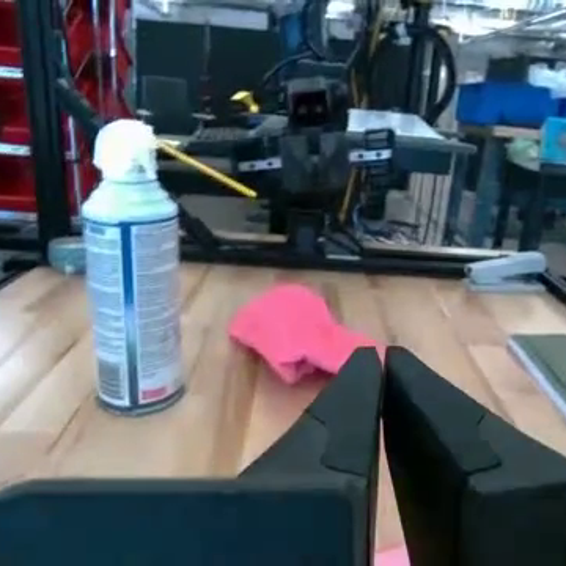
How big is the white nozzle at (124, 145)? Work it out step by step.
Real size ≈ 4.1 cm
Edges: (124, 120), (124, 180)
Size in pixels = 180 − 120 = 60 px
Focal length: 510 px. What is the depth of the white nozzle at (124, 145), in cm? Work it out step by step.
Depth = focal length × real size / size in pixels = 510 × 4.1 / 60 = 34.9 cm
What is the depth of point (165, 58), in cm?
381.4
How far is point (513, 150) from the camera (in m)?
2.499
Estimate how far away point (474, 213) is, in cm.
287.3
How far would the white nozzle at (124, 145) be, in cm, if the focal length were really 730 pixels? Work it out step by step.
Depth = focal length × real size / size in pixels = 730 × 4.1 / 60 = 49.9 cm
